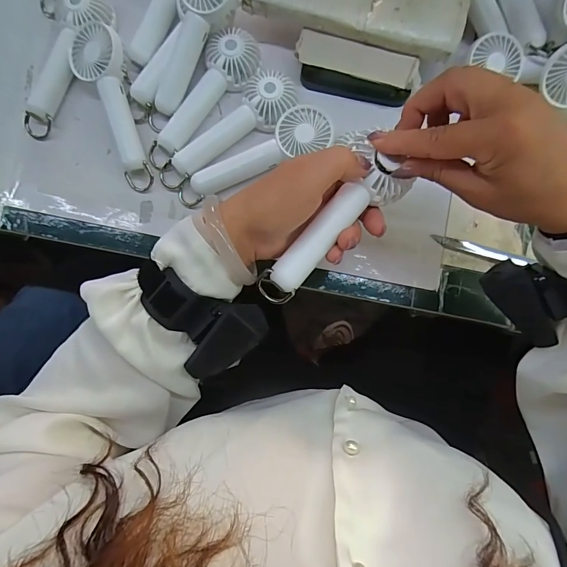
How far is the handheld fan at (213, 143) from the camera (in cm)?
36.2
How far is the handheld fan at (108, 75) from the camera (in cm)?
35.9
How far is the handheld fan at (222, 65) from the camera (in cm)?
36.5
